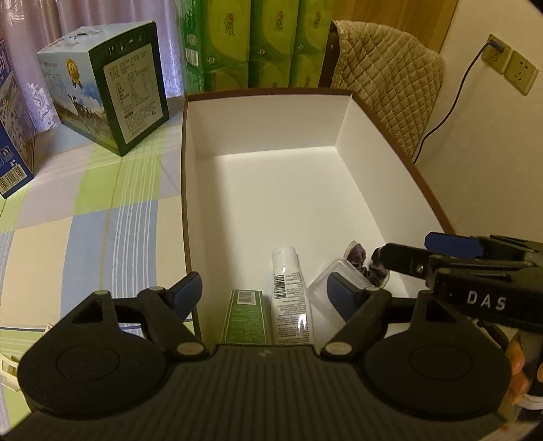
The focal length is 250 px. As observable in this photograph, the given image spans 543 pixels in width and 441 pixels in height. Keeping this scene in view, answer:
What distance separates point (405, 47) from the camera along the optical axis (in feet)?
1.484

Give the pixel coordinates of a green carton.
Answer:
[242, 317]

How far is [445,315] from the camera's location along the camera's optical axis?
6.9 centimetres

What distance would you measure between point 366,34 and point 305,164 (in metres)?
0.343

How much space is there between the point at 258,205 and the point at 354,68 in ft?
1.316

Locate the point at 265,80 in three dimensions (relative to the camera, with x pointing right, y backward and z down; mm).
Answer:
(0, -374, -222)

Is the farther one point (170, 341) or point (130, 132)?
point (130, 132)

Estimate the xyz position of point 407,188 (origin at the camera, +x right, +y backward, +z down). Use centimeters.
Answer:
(16.6, -26.4, -3.3)

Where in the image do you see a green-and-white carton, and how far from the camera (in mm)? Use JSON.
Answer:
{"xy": [112, 101], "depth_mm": 299}

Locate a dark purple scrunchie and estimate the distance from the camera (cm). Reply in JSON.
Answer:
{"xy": [359, 259], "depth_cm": 27.3}

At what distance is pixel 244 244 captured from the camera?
0.312 m

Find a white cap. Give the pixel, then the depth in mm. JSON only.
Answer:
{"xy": [284, 256], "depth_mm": 279}

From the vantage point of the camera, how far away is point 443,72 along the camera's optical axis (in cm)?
52.2

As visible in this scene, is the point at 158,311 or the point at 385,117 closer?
the point at 158,311

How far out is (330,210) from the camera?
352mm

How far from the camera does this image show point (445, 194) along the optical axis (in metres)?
0.674

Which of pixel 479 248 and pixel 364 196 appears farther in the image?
pixel 364 196

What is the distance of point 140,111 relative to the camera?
1.189 feet

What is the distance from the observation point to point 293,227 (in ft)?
1.087

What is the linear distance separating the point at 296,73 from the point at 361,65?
0.670 feet

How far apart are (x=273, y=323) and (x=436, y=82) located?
0.757 meters

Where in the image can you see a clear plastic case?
(322, 281)
